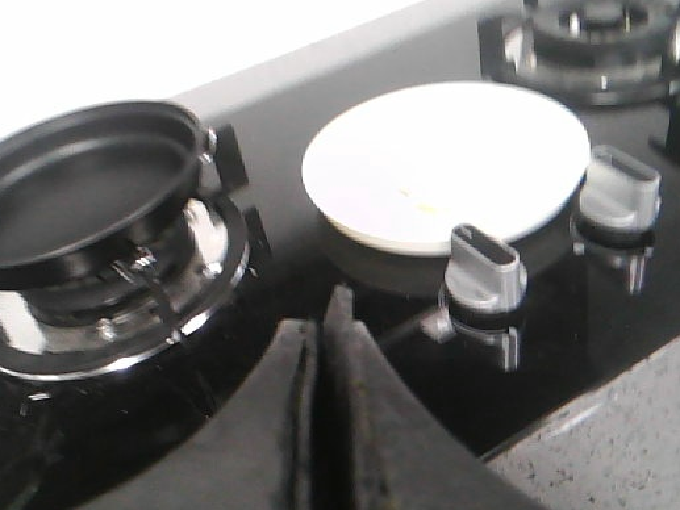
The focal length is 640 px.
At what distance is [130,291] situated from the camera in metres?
0.367

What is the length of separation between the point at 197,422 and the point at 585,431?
0.585 feet

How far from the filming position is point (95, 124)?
424mm

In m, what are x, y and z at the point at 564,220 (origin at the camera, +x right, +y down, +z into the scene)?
(0.133, -0.021, 0.385)

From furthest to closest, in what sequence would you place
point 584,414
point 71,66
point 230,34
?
point 230,34 > point 71,66 > point 584,414

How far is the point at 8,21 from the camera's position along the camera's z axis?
1.801 feet

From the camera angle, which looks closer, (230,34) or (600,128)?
(600,128)

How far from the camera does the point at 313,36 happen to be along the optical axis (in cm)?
70.4

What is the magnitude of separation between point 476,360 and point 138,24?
0.471m

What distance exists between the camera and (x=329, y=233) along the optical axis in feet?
1.373

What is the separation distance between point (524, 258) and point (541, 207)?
0.112 ft

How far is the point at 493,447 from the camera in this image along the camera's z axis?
0.933 ft

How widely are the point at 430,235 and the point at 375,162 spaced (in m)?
0.107

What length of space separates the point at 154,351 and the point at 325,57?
1.340 ft

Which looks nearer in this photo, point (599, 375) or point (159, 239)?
point (599, 375)

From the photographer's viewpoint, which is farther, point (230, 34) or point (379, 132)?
point (230, 34)

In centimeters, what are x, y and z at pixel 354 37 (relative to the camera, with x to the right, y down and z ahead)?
(1.6, -23.5, 68.6)

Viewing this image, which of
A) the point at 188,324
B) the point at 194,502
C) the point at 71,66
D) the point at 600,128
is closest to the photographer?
the point at 194,502

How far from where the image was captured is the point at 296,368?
0.100m

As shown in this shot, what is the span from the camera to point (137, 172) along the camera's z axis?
398 mm

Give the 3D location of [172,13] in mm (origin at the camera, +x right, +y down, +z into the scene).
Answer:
(-162, -234, 615)

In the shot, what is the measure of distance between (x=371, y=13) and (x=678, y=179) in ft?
1.425

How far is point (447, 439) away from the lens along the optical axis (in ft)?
0.265
